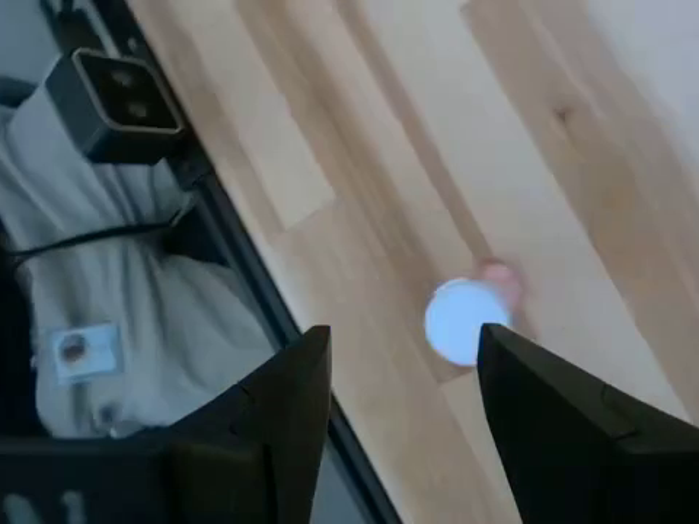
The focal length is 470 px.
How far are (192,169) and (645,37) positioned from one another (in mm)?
213

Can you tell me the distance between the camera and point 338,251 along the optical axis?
229 millimetres

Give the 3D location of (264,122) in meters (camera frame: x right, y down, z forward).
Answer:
(-0.042, -0.069, 0.235)

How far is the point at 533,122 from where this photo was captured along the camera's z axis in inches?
7.17

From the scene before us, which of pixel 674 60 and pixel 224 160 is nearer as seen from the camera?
pixel 674 60

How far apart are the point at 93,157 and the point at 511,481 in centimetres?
21.3

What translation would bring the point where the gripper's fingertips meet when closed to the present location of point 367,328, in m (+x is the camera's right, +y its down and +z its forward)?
(-0.004, 0.013, 0.120)

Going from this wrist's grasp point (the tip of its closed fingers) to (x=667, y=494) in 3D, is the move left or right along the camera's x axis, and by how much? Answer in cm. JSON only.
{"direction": "right", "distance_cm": 2.0}

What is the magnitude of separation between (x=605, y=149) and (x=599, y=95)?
2.0 cm

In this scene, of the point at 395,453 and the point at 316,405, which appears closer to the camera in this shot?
the point at 316,405

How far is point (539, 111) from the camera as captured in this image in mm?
181

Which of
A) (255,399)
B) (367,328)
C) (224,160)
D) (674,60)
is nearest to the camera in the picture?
(255,399)

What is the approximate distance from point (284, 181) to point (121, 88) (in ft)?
0.283

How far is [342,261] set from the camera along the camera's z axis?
228 millimetres

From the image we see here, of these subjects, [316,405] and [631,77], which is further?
[631,77]

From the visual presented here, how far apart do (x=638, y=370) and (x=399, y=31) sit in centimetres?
16.9

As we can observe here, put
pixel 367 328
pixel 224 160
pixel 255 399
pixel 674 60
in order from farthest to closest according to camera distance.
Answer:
pixel 224 160 → pixel 367 328 → pixel 674 60 → pixel 255 399

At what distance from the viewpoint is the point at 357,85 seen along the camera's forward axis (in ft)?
0.692

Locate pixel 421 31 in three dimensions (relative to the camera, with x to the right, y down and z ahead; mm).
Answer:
(30, -96, 195)

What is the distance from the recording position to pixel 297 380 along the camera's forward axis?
0.249 feet

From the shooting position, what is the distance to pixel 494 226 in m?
0.195

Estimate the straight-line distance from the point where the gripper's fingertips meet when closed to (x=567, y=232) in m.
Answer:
0.109

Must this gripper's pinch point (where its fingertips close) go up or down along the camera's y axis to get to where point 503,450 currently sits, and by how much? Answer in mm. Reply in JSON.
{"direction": "down", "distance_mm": 17}

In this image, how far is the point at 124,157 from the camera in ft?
0.735

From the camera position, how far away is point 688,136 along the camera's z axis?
16.1 cm

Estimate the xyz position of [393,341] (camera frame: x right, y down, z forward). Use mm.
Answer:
(21, 38, 224)

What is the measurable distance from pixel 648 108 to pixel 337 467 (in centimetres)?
21.7
